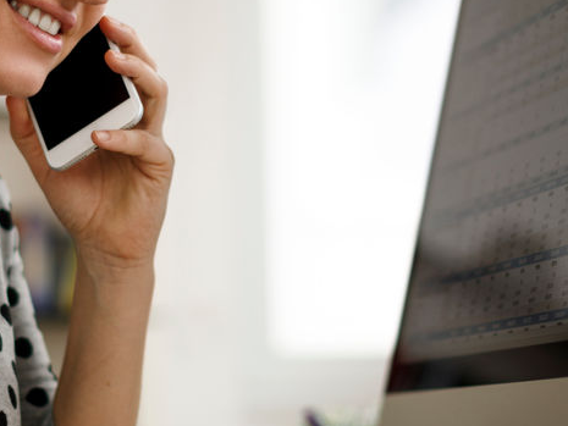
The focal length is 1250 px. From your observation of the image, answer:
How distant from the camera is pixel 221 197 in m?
3.14

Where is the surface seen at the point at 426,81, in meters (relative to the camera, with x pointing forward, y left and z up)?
(3.38, -0.38, 0.35)

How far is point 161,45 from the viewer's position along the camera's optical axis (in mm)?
3181

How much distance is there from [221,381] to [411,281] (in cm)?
202

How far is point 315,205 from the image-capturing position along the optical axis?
10.7 feet

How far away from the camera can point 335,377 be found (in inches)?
126

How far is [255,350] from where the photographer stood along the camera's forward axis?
3176 millimetres

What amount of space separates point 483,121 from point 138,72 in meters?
0.34

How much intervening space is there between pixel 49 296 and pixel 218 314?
1.51ft

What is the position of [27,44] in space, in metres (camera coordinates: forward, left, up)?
(1.12, 0.23, 0.15)

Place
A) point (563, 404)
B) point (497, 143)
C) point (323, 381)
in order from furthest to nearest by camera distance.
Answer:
point (323, 381), point (497, 143), point (563, 404)

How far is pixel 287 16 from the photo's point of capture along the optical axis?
332 cm

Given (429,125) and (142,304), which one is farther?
(429,125)

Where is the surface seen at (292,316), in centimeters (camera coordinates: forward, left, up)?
(324, -2, -27)

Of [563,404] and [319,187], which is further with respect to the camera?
[319,187]

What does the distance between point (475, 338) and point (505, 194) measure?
119 millimetres

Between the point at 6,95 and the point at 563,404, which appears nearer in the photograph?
the point at 563,404

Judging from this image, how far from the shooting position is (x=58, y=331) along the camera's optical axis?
3007mm

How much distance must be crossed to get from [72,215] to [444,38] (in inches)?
92.5

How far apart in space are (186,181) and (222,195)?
0.33 ft

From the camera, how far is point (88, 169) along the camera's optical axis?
1.22m

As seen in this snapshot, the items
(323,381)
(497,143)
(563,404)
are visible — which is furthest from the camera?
(323,381)

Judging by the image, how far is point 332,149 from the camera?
10.8ft
